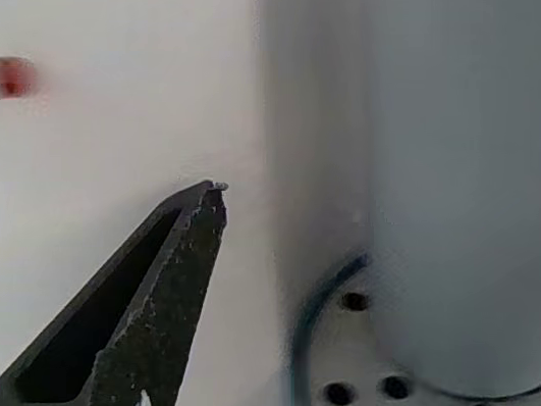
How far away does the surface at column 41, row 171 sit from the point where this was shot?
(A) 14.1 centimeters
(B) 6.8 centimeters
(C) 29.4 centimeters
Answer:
A
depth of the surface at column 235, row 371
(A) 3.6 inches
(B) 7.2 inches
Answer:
B
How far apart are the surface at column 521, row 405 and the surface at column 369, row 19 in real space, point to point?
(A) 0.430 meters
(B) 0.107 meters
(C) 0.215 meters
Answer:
B
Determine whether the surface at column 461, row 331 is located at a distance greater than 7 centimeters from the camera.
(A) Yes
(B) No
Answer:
A
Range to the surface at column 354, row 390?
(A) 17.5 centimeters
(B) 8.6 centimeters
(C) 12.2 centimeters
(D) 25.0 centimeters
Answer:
A
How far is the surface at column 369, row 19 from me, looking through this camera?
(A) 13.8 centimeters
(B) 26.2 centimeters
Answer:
A
